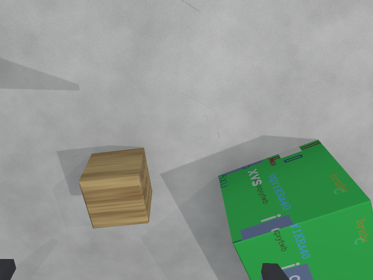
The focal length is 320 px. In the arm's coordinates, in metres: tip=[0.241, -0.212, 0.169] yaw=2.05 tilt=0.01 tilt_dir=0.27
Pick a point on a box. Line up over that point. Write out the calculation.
Box: pixel (302, 217)
Going straight down, the gripper lands at: (159, 101)
Offset right in the picture ≈ 0.091 m
Offset up in the picture ≈ -0.046 m
Picture right, in the arm's axes = (cos(yaw), sin(yaw)) = (cos(2.05), sin(2.05)) = (-0.461, 0.887)
Picture up, in the arm's axes = (-sin(yaw), cos(yaw)) = (-0.887, -0.461)
Move = offset right · picture right + offset up · picture up = 0.091 · (-0.461, 0.887) + (-0.046) · (-0.887, -0.461) = (-0.001, 0.102) m
New position = tip + move = (0.241, -0.212) + (-0.001, 0.102) = (0.240, -0.110) m
Distance to move = √((-0.001)² + 0.102²) = 0.102 m
Lined up before the move (within 0.02 m)? 0.102 ≥ 0.02, so no
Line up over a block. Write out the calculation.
Block: pixel (117, 188)
Going straight down, the gripper lands at: (159, 101)
Offset right in the picture ≈ -0.028 m
Offset up in the picture ≈ -0.050 m
Picture right, in the arm's axes = (cos(yaw), sin(yaw)) = (cos(2.05), sin(2.05)) = (-0.461, 0.887)
Picture up, in the arm's axes = (-sin(yaw), cos(yaw)) = (-0.887, -0.461)
Move = offset right · picture right + offset up · picture up = -0.028 · (-0.461, 0.887) + (-0.050) · (-0.887, -0.461) = (0.057, -0.002) m
New position = tip + move = (0.241, -0.212) + (0.057, -0.002) = (0.298, -0.214) m
Distance to move = √(0.057² + (-0.002)²) = 0.057 m
Lined up before the move (within 0.02 m)? 0.057 ≥ 0.02, so no
